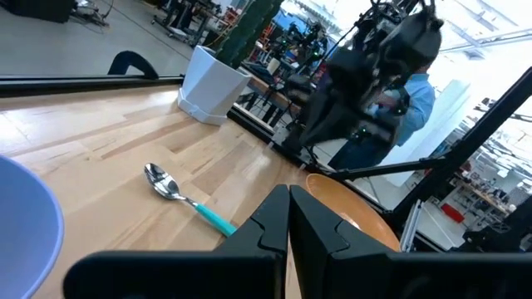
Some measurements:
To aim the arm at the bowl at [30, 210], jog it 6.4 inches left and 1.5 inches down.
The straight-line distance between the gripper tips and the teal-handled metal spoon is 11.4 inches.
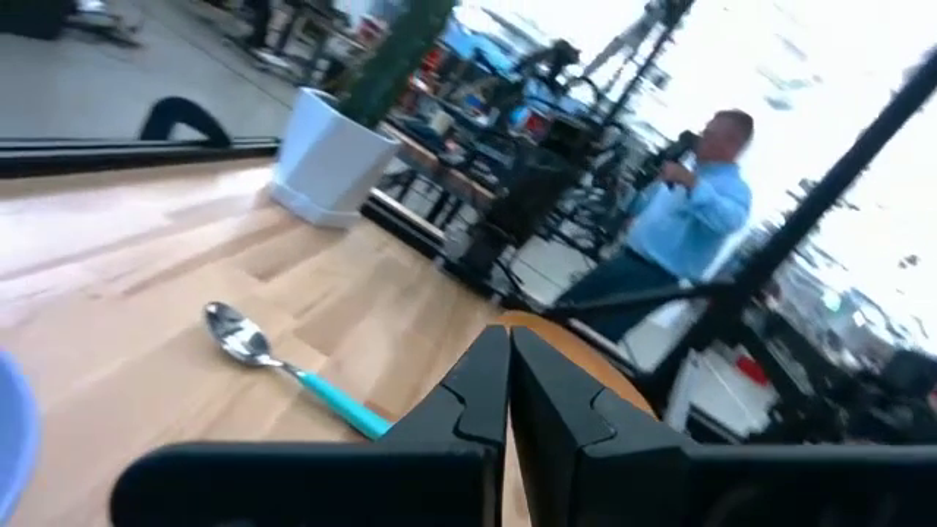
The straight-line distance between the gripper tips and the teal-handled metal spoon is 11.8 inches.
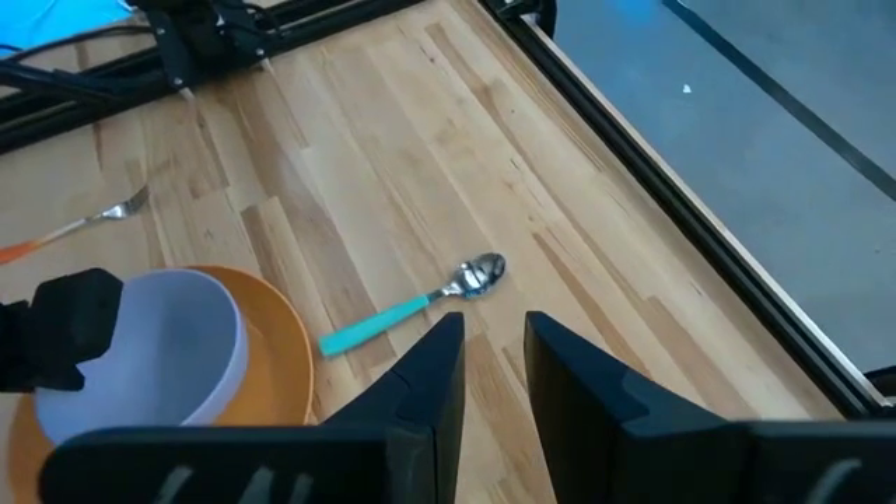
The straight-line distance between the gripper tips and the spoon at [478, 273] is 13.8 inches.
